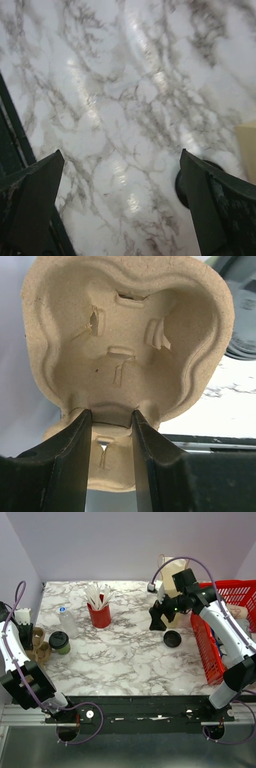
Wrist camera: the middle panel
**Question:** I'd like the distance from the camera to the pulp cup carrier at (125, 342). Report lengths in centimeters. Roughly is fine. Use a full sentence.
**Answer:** Along the camera's viewing axis, the pulp cup carrier at (125, 342) is 15cm out.

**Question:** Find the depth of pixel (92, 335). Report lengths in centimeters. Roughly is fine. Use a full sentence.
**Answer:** Pixel (92, 335) is at a depth of 15cm.

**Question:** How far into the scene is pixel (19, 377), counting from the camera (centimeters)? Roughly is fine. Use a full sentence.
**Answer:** The depth of pixel (19, 377) is 24cm.

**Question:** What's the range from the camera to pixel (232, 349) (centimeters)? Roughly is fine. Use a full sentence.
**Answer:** From where the picture was taken, pixel (232, 349) is about 16cm away.

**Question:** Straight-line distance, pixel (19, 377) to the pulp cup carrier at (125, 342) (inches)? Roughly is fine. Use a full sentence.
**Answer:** The vector from pixel (19, 377) to the pulp cup carrier at (125, 342) has a length of 6in.

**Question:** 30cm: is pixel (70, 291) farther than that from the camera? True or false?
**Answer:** false

